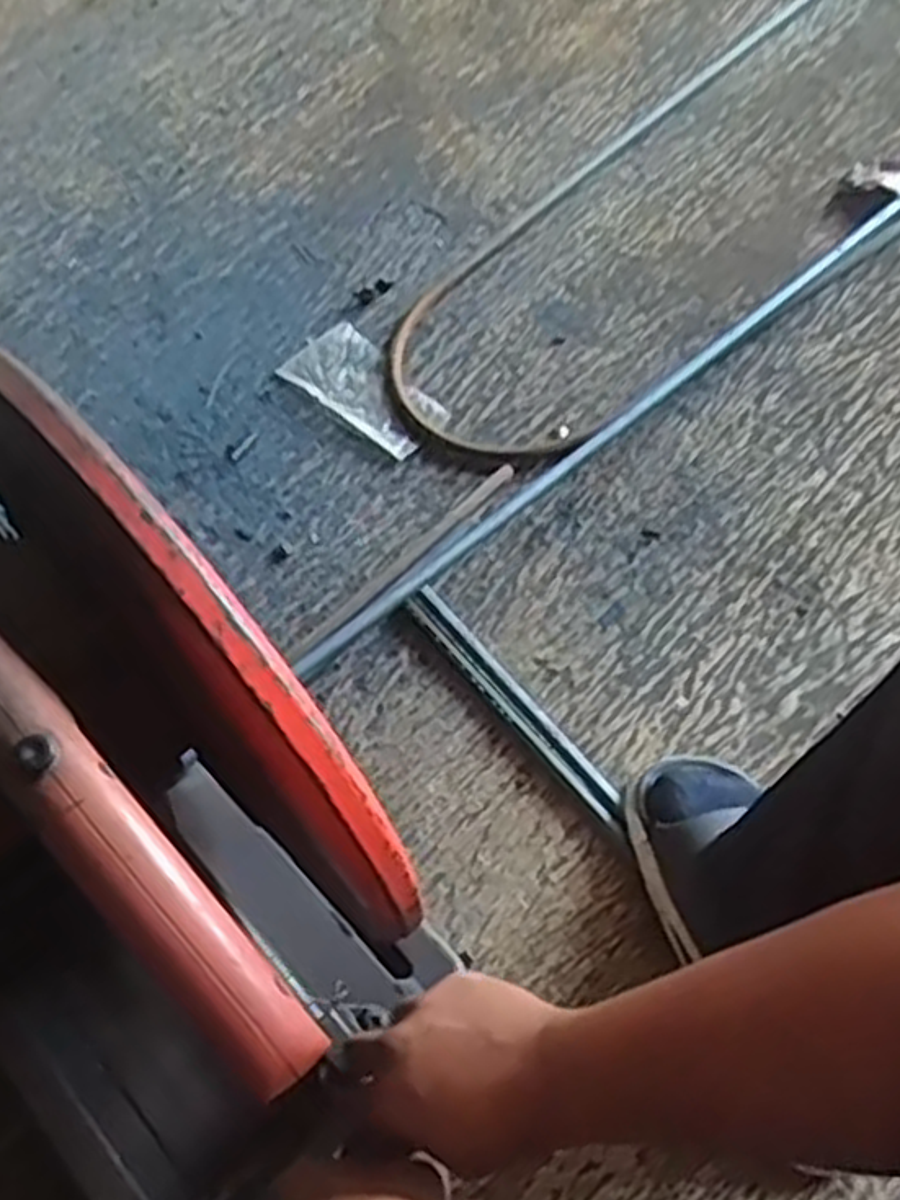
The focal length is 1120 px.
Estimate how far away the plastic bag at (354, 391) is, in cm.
94.2
